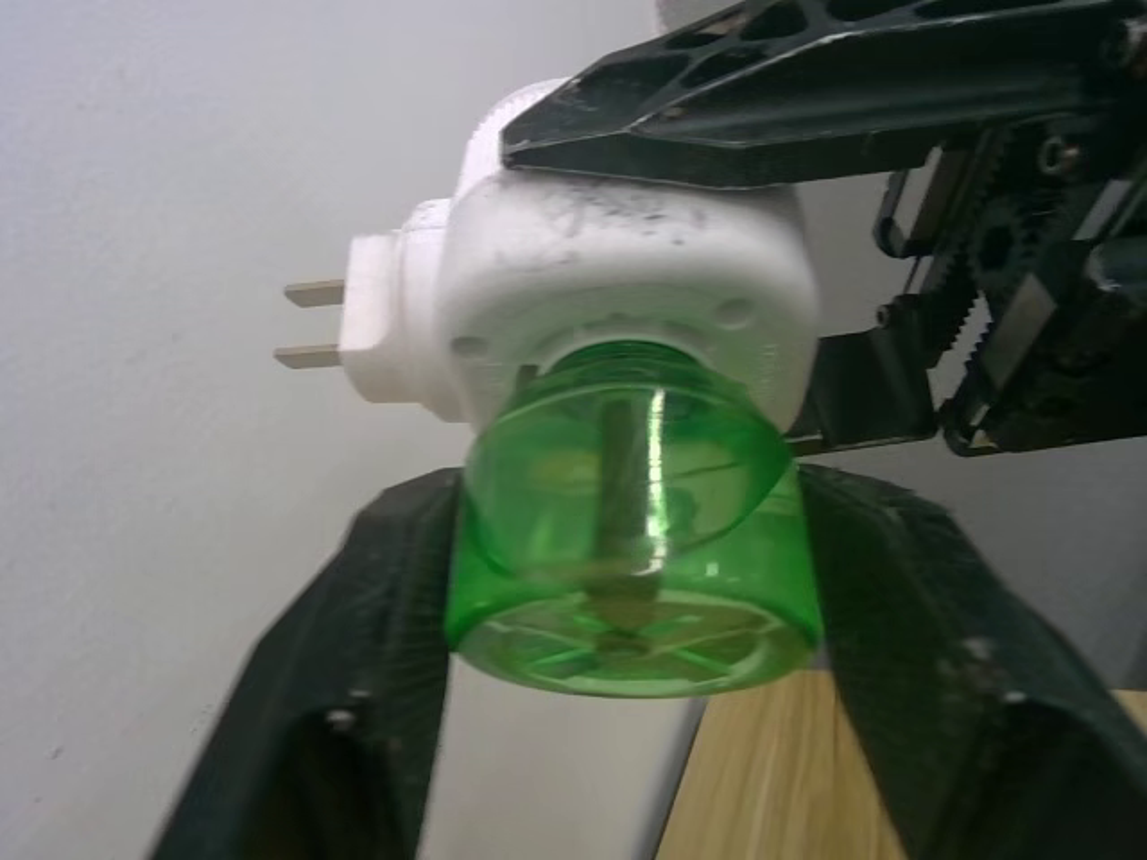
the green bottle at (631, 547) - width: 3.8 centimetres
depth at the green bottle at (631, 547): 7.0 centimetres
